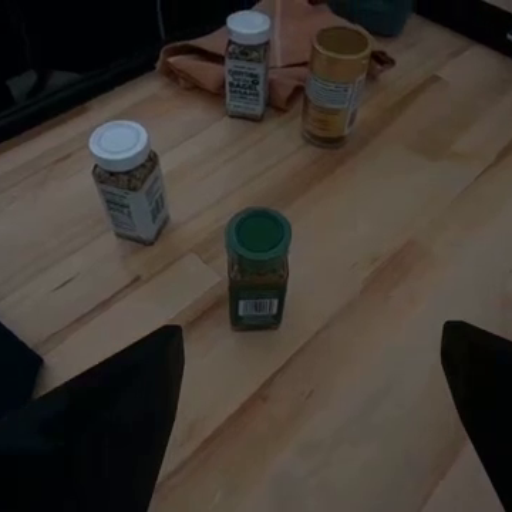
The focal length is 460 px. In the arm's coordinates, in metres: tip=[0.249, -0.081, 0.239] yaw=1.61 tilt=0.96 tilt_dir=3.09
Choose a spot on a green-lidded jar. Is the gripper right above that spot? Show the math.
Green-lidded jar: at (259, 268)
Spot straight below the gripper: (244, 497)
Gap right in the picture ≈ 0.000 m
Gap up in the picture ≈ 0.125 m
Picture right, in the arm's axes = (cos(yaw), sin(yaw)) = (cos(1.61), sin(1.61)) = (-0.039, 0.999)
Picture up, in the arm's axes = (-sin(yaw), cos(yaw)) = (-0.999, -0.039)
Move = gap right × picture right + gap up × picture up = 0.000 × (-0.039, 0.999) + 0.125 × (-0.999, -0.039) = (-0.125, -0.005) m
New position = tip + move = (0.249, -0.081) + (-0.125, -0.005) = (0.124, -0.086) m
Length of the move = √((-0.125)² + (-0.005)²) = 0.125 m
Lined up (within 0.02 m)? 0.125 ≥ 0.02, so no
